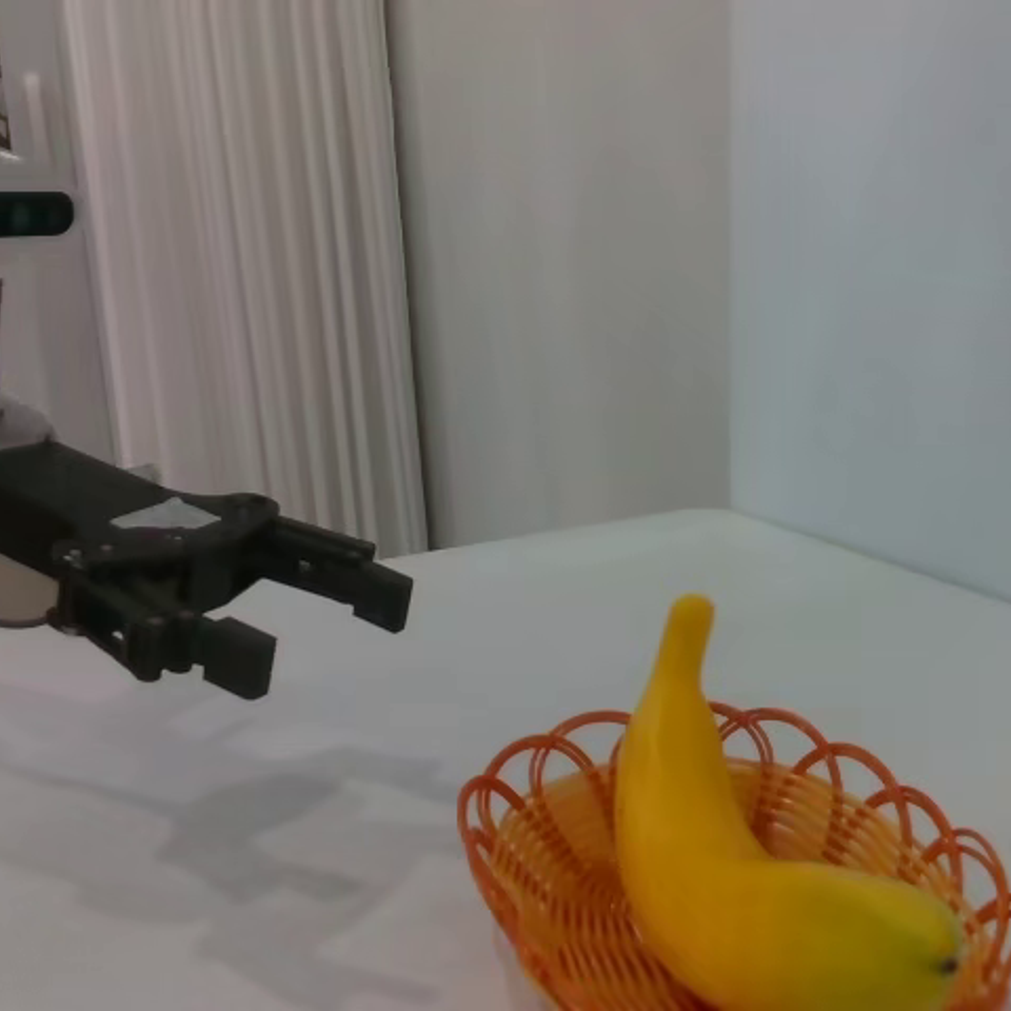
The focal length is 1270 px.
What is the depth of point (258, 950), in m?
0.415
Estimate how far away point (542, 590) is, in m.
0.787
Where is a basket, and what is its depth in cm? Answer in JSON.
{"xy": [540, 845], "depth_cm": 39.4}
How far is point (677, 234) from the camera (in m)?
1.176
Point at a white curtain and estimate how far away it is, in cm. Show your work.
Pixel: (236, 253)
Edge pixels: (100, 288), (402, 263)
Size in pixels = √((402 - 100)² + (288 - 263)²) = 303 px
Physical size ≈ 40.0 cm
Depth = focal length · physical size / size in pixels = 1270 · 40.0 / 303 = 167.7 cm
